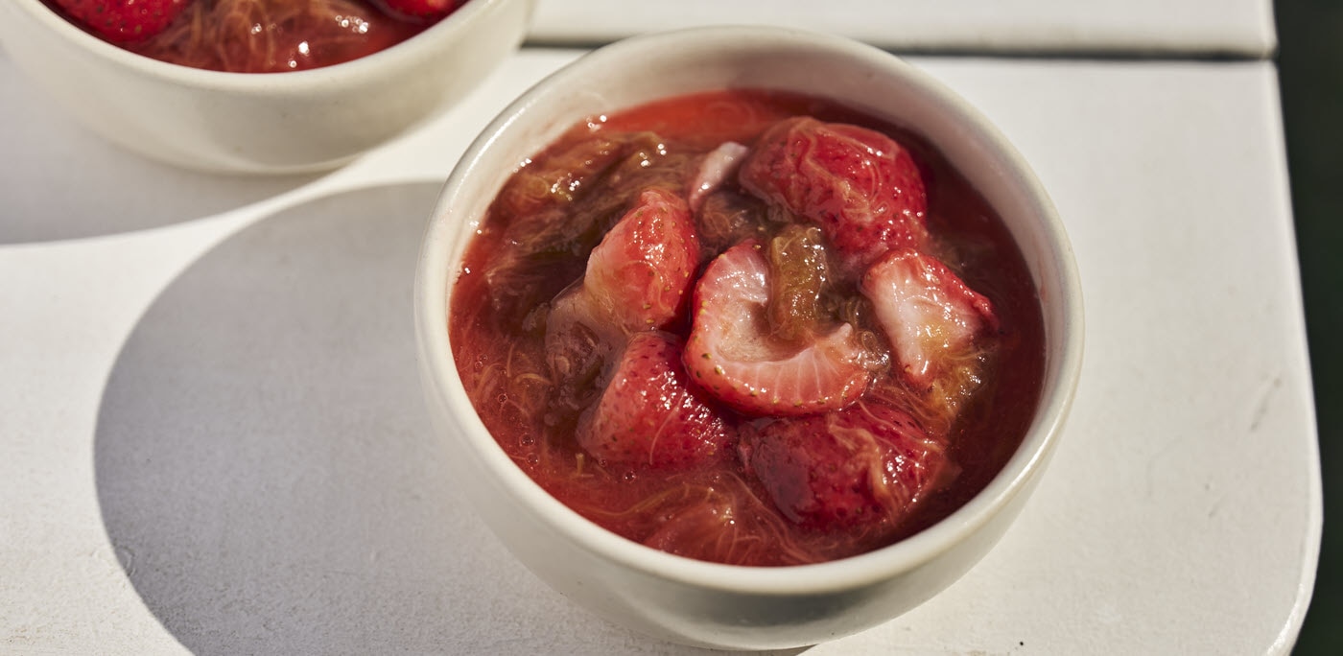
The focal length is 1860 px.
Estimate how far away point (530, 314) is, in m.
0.327
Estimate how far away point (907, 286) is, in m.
0.321
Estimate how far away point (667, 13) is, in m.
0.413
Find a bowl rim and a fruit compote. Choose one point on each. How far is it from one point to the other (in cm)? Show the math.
Bowl rim: at (732, 573), depth ~ 28.6 cm
Fruit compote: at (747, 328), depth ~ 31.9 cm
Difference in the image plane ~ 3.8 cm
Depth difference = 31.9 - 28.6 = 3.3 cm
Distance = sqrt(difference in the image plane**2 + depth difference**2) = sqrt(3.8**2 + 3.3**2) = 5.0 cm
